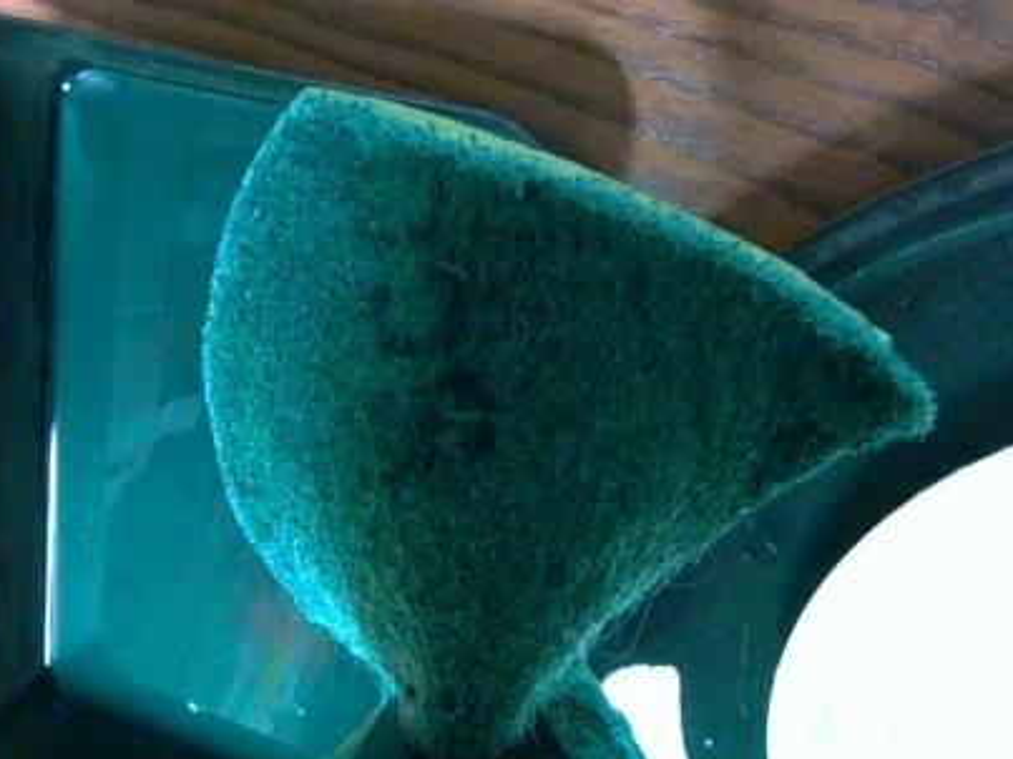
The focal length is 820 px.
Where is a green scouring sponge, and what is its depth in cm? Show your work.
Position in the image: (531, 378)
Edge pixels: (325, 626), (658, 204)
Size in the image = √((658 − 325)² + (626 − 204)²) = 538 px
True size ≈ 5.5 cm
Distance from the camera = focal length × true size / size in the image = 820 × 5.5 / 538 = 8.4 cm
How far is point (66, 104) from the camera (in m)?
0.26
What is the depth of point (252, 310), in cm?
8.5
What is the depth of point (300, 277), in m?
0.08
